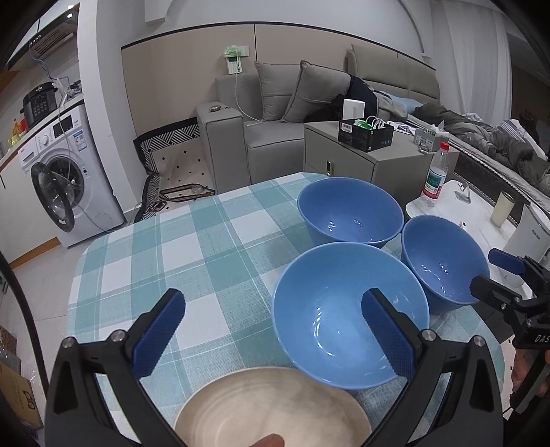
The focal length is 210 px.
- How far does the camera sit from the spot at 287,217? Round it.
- The spot at 287,217 sits about 43 centimeters away.
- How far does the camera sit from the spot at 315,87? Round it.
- The spot at 315,87 sits about 107 centimeters away.
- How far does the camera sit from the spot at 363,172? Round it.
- The spot at 363,172 sits about 60 centimeters away.
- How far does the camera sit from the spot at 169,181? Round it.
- The spot at 169,181 sits about 153 centimeters away.
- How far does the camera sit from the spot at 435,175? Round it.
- The spot at 435,175 sits about 51 centimeters away.
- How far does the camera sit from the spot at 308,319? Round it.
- The spot at 308,319 sits about 24 centimeters away.
